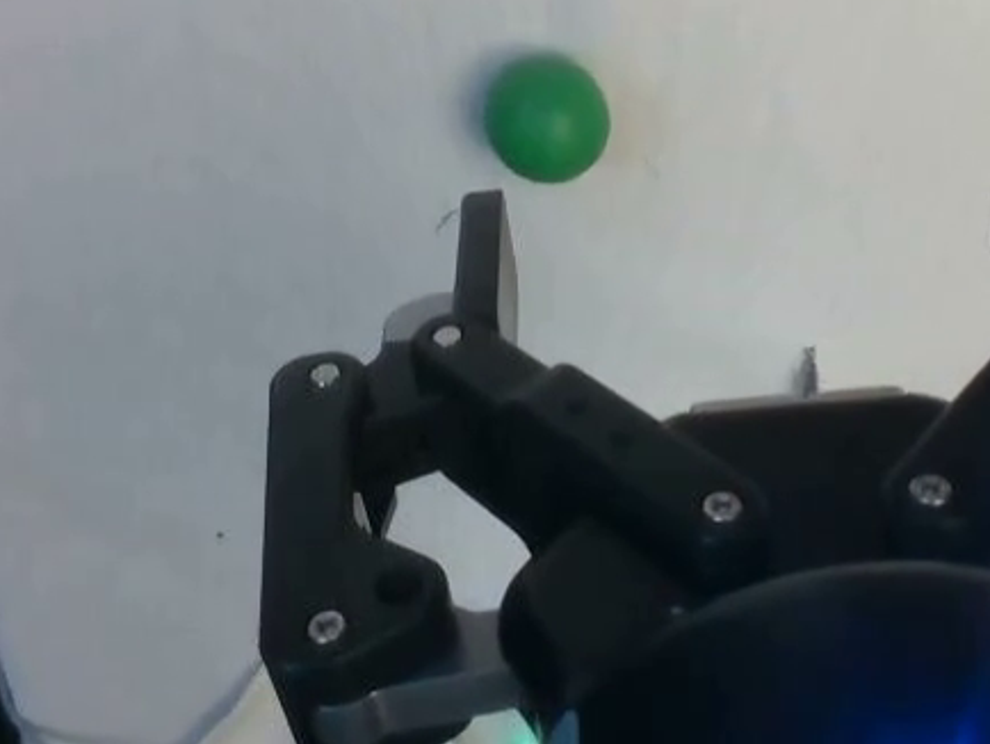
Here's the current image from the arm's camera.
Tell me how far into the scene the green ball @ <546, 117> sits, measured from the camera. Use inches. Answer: 18.1
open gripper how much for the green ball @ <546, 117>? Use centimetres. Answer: 4.2
